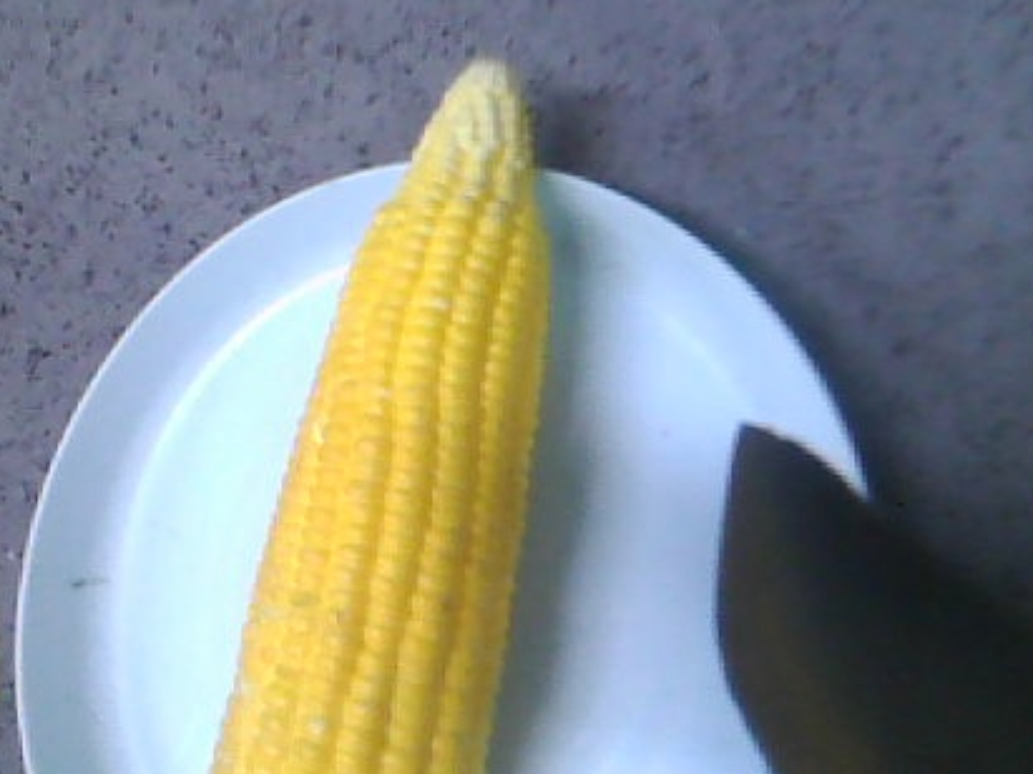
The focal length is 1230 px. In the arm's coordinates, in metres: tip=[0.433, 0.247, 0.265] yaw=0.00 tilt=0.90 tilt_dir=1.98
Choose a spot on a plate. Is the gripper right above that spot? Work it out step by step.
Plate: pixel (627, 762)
Spot straight below the gripper: (722, 690)
Offset right in the picture ≈ -0.019 m
Offset up in the picture ≈ -0.012 m
Picture right, in the arm's axes = (cos(yaw), sin(yaw)) = (cos(0.00), sin(0.00)) = (1.000, 0.000)
Picture up, in the arm's axes = (-sin(yaw), cos(yaw)) = (0.000, 1.000)
Move = offset right × picture right + offset up × picture up = -0.019 × (1.000, 0.000) + (-0.012) × (0.000, 1.000) = (-0.019, -0.012) m
Goal = tip + move = (0.433, 0.247) + (-0.019, -0.012) = (0.414, 0.235) m
Length of the move = √((-0.019)² + (-0.012)²) = 0.022 m
Lined up (within 0.02 m)? 0.022 ≥ 0.02, so no
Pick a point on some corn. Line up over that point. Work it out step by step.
Corn: pixel (375, 632)
Spot straight below the gripper: (722, 690)
Offset right in the picture ≈ -0.047 m
Offset up in the picture ≈ 0.008 m
Picture right, in the arm's axes = (cos(yaw), sin(yaw)) = (cos(0.00), sin(0.00)) = (1.000, 0.000)
Picture up, in the arm's axes = (-sin(yaw), cos(yaw)) = (0.000, 1.000)
Move = offset right × picture right + offset up × picture up = -0.047 × (1.000, 0.000) + 0.008 × (0.000, 1.000) = (-0.047, 0.008) m
Goal = tip + move = (0.433, 0.247) + (-0.047, 0.008) = (0.386, 0.255) m
Length of the move = √((-0.047)² + 0.008²) = 0.048 m
Lined up before moving (within 0.02 m)? 0.048 ≥ 0.02, so no
